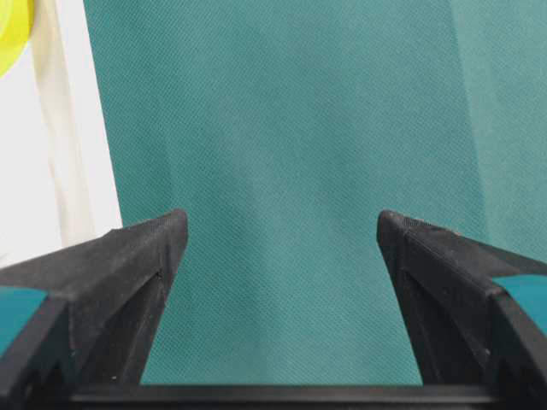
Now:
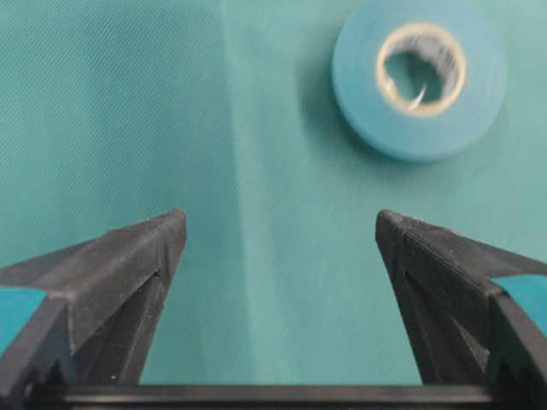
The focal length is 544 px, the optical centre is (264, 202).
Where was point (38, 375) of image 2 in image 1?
on the gripper
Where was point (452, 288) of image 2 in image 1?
on the gripper
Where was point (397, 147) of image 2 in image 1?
out of view
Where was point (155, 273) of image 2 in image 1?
on the gripper
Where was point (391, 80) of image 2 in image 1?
out of view
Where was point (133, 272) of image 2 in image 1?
on the gripper
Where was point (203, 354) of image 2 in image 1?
[421, 140]
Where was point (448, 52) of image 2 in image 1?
out of view
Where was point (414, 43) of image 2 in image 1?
out of view
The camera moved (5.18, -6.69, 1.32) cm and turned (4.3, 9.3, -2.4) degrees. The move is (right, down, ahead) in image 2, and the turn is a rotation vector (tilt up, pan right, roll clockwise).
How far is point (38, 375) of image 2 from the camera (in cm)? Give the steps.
Match in image 1: it moves with the camera, so can't triangulate
Depth by eye ≈ 8.9 cm
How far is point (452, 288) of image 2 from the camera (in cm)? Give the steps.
Match in image 1: it moves with the camera, so can't triangulate
Depth by eye ≈ 10.6 cm
